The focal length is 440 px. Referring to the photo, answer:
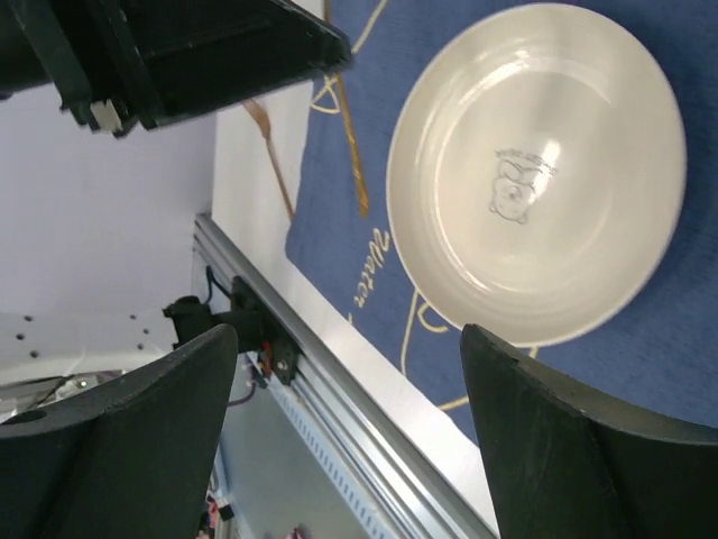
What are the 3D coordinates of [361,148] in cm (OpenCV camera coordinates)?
(0.3, -11.4, 40.4)

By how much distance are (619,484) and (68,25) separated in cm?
18.5

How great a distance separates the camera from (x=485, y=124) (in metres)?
0.293

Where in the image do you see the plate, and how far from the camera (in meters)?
(539, 168), 0.267 meters

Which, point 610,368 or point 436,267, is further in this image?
point 436,267

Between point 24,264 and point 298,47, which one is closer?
point 298,47

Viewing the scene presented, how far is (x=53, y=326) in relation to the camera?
1.359 feet

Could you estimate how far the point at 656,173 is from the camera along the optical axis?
8.17 inches

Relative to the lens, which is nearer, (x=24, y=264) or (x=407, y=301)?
(x=407, y=301)

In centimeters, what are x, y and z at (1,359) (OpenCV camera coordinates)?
(-30.4, 7.4, 36.9)

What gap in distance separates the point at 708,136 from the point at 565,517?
20.5 cm

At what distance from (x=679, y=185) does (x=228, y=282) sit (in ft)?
2.124

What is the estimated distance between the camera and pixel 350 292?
0.446m

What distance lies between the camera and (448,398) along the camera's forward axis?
353 mm

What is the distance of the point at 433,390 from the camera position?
0.366 metres

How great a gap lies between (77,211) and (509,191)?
702 mm

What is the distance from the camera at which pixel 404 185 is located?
0.341m

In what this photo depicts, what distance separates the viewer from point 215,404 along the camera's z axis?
0.126 metres
